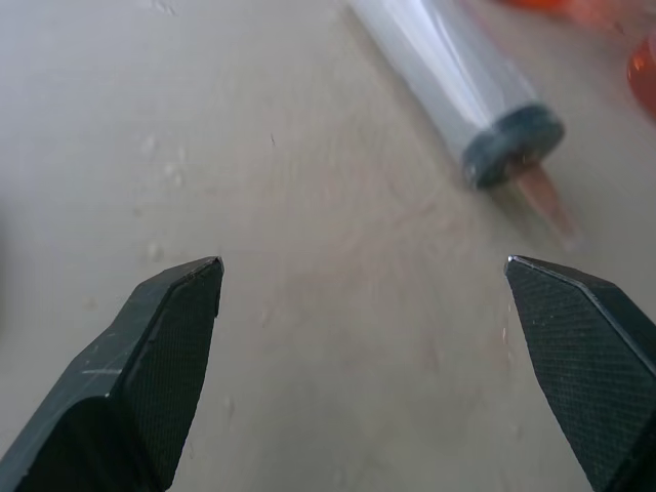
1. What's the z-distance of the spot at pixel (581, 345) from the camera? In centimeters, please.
Estimated at 7.2 centimeters.
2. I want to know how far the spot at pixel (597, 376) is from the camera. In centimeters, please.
The depth is 6.7 centimeters.
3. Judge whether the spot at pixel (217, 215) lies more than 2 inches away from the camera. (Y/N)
Y
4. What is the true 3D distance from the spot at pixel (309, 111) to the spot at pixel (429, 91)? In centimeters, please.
Best guess: 5.1 centimeters.
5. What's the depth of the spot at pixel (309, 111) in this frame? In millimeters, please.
About 175 millimeters.
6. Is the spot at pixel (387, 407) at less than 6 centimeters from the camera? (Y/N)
N
